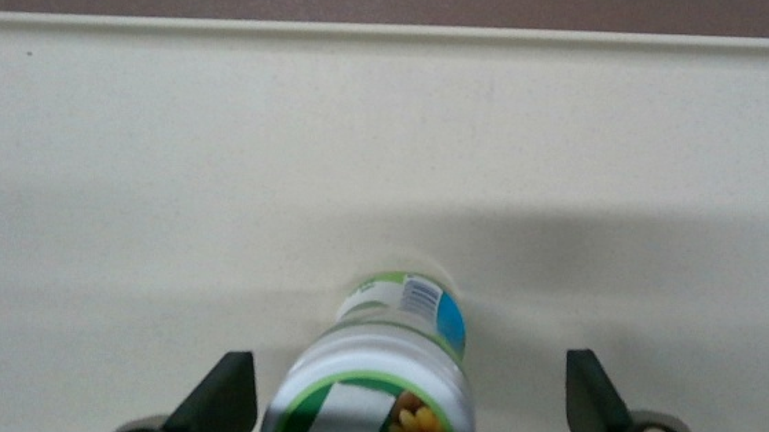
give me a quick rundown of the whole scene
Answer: A white container with green and blue on its label sits between two black gripper fingers at the bottom of the view. Behind it is a plain off-white surface with soft shadows, and a brownish strip runs along the top edge.
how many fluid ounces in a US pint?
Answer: 16 fluid ounces
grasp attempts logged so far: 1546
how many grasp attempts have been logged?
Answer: 1546 attempts
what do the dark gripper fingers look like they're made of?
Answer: They look like black plastic or rubber.
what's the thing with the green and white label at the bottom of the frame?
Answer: It looks like a plastic container, such as a bottle or canister, with a printed label.
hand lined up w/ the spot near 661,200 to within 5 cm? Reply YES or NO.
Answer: NO.
